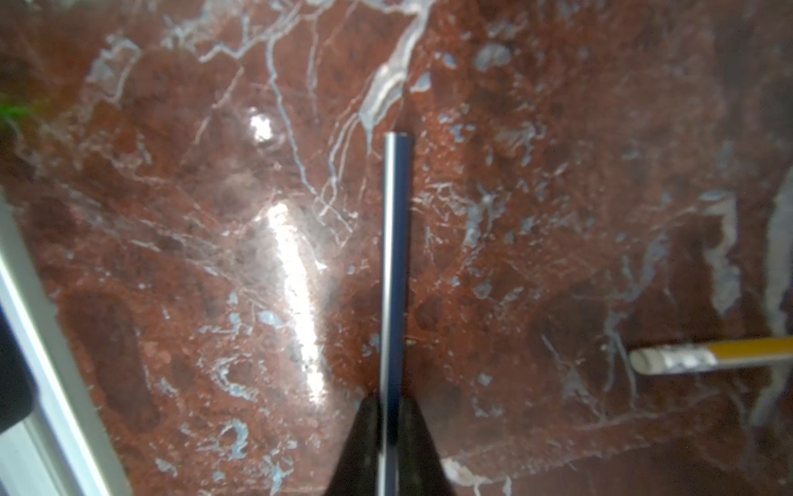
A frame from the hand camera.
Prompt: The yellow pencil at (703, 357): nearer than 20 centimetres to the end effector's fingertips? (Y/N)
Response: Y

